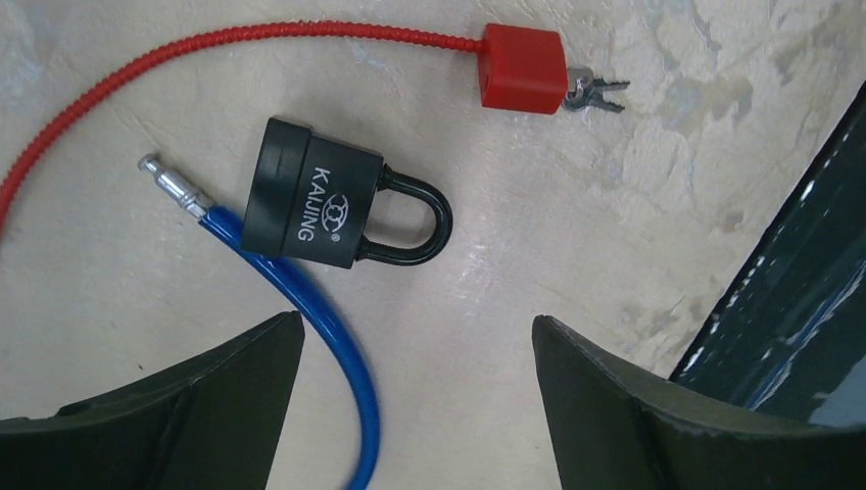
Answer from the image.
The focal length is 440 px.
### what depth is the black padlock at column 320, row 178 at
17.6 cm

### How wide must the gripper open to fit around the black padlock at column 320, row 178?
5.2 cm

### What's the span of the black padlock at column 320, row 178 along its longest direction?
8.7 cm

